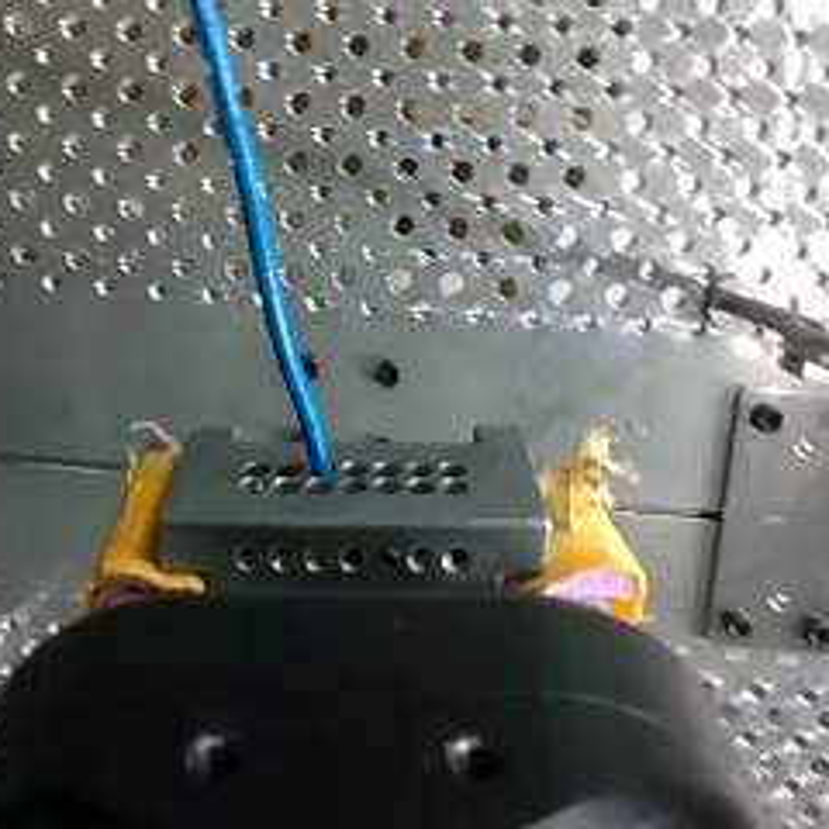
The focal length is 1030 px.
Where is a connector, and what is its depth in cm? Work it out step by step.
Pixel: (343, 540)
Opposite edges: (163, 512), (543, 507)
Size in pixels = √((543 - 163)² + (512 - 507)²) = 380 px
Real size ≈ 4.3 cm
Distance from the camera = focal length · real size / size in pixels = 1030 · 4.3 / 380 = 11.7 cm
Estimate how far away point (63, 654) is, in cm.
8.3
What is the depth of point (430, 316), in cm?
38.5
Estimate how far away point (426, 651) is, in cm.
8.2
